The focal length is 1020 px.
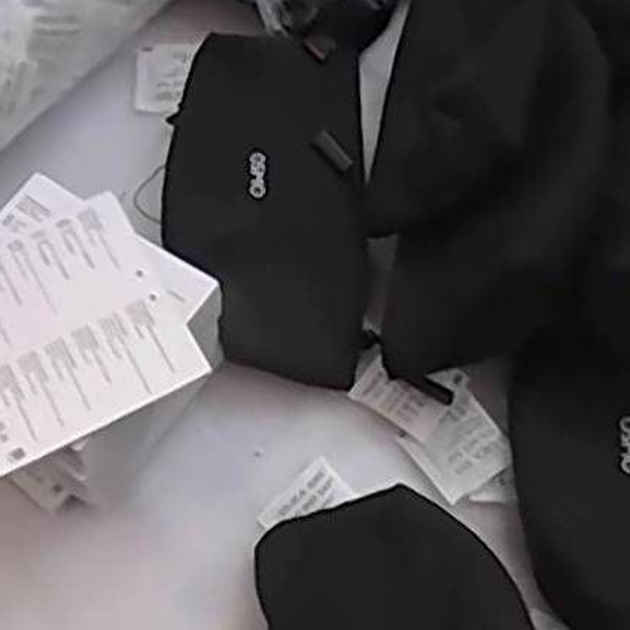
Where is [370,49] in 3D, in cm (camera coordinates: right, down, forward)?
(3.0, -14.3, 56.9)

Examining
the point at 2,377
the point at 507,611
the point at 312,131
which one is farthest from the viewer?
the point at 312,131

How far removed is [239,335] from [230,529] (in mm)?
91

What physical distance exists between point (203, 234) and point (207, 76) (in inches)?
3.20

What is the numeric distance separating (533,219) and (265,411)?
0.478 feet

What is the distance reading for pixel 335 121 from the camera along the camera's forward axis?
511mm

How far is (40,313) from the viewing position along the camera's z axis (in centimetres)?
41.9

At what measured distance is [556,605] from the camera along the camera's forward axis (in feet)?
1.33

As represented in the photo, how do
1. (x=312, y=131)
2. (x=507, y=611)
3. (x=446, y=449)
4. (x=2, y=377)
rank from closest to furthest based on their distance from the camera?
(x=507, y=611) → (x=2, y=377) → (x=446, y=449) → (x=312, y=131)

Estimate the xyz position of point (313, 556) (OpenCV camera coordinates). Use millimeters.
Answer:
(-1, 97, 406)

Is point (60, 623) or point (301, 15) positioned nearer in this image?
point (60, 623)

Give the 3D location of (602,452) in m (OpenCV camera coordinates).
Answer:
(0.123, 0.059, 0.436)

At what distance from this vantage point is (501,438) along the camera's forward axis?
447 mm

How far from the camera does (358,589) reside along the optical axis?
0.39 m

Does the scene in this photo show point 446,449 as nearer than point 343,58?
Yes

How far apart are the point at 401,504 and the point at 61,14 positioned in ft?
0.95

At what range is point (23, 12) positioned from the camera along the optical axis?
49.3 centimetres

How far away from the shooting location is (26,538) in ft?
1.45

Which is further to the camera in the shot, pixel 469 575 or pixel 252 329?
pixel 252 329

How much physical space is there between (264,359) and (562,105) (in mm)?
172

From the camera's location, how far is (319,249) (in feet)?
1.61

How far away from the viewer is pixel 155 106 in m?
0.56

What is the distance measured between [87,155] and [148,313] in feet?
0.51
